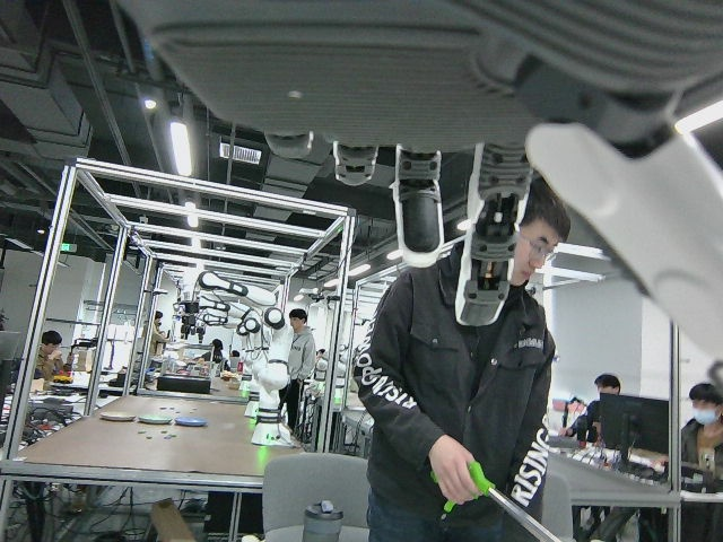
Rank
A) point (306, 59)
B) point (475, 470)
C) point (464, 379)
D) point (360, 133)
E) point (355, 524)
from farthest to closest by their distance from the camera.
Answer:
point (355, 524), point (464, 379), point (475, 470), point (360, 133), point (306, 59)

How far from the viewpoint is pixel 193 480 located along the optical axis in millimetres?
2016

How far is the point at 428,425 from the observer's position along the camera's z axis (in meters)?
1.167

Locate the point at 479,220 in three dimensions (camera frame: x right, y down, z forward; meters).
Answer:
(0.043, -0.018, 0.193)

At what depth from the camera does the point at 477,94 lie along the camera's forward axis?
0.269 ft

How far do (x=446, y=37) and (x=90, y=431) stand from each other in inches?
117.88

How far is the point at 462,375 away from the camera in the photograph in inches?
51.64

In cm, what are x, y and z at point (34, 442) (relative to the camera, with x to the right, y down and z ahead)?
(-144.1, 76.2, 228.3)

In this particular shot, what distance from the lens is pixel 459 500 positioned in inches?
40.52

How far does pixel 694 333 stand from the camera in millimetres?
90

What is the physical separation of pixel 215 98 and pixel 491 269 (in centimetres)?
13.9

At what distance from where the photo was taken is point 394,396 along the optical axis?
4.129ft

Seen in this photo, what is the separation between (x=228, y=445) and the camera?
8.599ft

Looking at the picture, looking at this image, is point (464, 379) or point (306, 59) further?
point (464, 379)

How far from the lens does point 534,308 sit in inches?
54.67

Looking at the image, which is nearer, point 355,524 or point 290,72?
point 290,72

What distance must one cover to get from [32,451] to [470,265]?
2.463 m

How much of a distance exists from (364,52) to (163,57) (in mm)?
34

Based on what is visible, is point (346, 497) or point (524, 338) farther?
point (346, 497)

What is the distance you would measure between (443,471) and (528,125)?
1073 millimetres

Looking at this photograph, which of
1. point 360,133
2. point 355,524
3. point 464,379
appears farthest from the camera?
point 355,524

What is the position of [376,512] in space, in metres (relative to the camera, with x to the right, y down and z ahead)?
(0.038, 0.677, 1.449)

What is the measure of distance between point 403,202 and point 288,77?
14.4 centimetres
